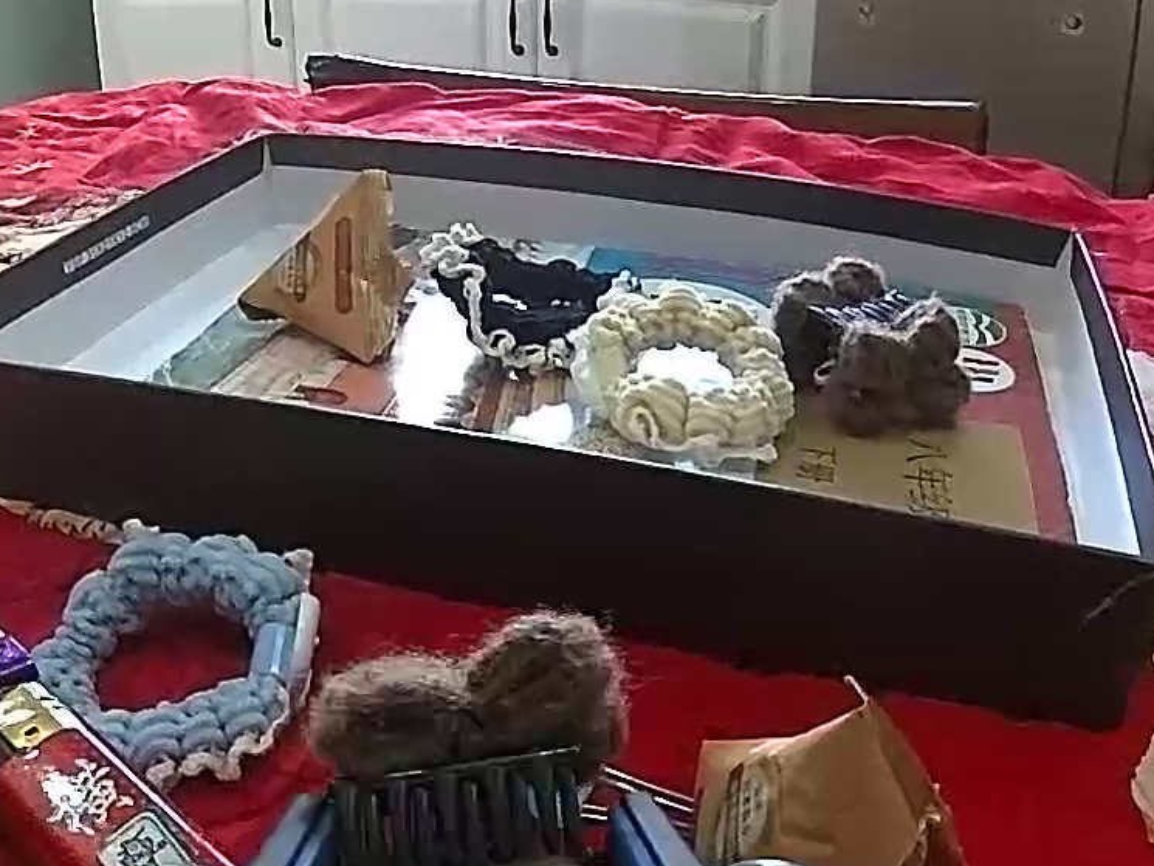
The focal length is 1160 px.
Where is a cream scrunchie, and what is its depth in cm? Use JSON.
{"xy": [728, 422], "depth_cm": 27.7}
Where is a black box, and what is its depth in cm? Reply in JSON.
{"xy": [22, 388], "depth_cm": 26.9}
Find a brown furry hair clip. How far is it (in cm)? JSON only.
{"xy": [883, 366], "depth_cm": 28.7}
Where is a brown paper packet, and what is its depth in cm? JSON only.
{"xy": [341, 282], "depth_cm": 33.8}
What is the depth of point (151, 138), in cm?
56.8
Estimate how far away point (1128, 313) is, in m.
0.384
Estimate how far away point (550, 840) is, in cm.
13.4
